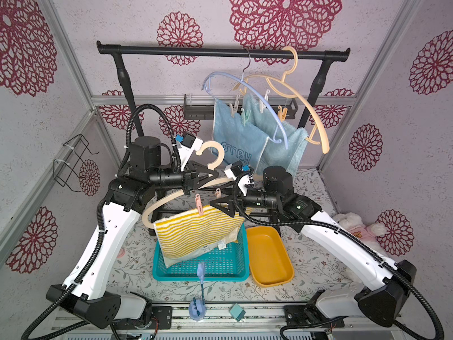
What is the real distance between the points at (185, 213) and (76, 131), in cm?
60.7
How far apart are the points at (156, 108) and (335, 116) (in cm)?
94.2
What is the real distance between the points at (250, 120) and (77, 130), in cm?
70.4
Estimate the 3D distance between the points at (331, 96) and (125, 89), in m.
0.865
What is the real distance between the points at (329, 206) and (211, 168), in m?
0.796
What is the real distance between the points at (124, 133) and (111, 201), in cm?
77.4
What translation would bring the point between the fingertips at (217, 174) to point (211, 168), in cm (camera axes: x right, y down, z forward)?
-1.6, -1.8, -1.2
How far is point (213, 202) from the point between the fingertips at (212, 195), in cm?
4.0
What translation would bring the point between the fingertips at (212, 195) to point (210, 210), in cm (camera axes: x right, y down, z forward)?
-0.8, 4.7, 1.3
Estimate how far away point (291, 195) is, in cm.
54.6
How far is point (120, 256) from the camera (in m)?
0.902
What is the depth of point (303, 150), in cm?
65.1
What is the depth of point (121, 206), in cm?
43.1
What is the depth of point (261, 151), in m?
0.673
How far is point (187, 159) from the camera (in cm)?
51.4
